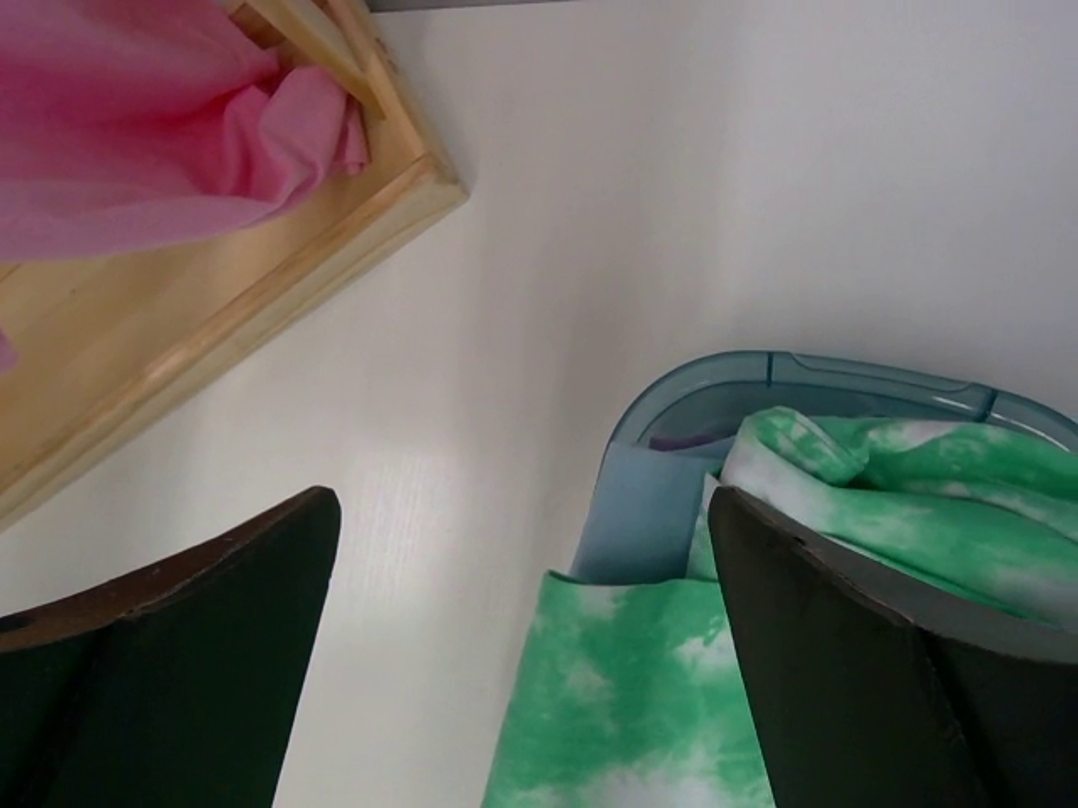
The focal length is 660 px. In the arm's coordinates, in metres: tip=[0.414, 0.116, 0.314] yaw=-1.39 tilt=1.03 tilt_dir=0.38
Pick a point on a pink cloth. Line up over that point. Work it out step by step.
Pink cloth: pixel (155, 130)
Spot straight below the gripper: (645, 496)
Error right in the image ≈ -0.323 m
Error up in the image ≈ 0.242 m
Image right, in the arm's axes = (cos(yaw), sin(yaw)) = (cos(-1.39), sin(-1.39)) = (0.180, -0.984)
Image up, in the arm's axes = (-sin(yaw), cos(yaw)) = (0.984, 0.180)
Move = error right × image right + error up × image up = -0.323 × (0.180, -0.984) + 0.242 × (0.984, 0.180) = (0.180, 0.361) m
New position = tip + move = (0.414, 0.116) + (0.180, 0.361) = (0.594, 0.477) m
Distance to move = √(0.180² + 0.361²) = 0.403 m
Lined up before the move (within 0.02 m)? 0.403 ≥ 0.02, so no
